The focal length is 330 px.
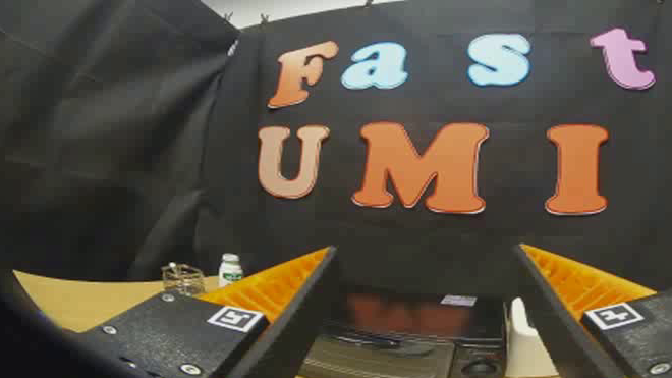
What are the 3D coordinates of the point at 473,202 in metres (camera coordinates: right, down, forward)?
(0.364, 0.048, 0.839)

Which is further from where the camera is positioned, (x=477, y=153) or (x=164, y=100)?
(x=164, y=100)

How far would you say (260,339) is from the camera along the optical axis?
0.301 feet

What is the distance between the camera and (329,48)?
111.9 cm

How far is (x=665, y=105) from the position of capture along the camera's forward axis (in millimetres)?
570

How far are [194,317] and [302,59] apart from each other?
1229 millimetres

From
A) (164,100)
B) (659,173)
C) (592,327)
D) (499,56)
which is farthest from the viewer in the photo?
(164,100)

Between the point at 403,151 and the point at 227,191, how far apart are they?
695mm

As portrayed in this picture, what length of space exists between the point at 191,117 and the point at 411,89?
2.879 feet

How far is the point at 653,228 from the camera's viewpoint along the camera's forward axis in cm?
58.9

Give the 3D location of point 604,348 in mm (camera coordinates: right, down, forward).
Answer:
(65, 56, 58)

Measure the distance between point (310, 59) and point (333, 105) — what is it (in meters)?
0.260

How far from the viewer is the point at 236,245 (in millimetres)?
1210

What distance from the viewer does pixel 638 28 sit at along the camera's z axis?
600mm

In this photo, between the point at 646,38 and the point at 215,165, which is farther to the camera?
the point at 215,165

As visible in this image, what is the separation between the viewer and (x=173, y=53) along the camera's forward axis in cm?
110.2

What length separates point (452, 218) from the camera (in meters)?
0.864
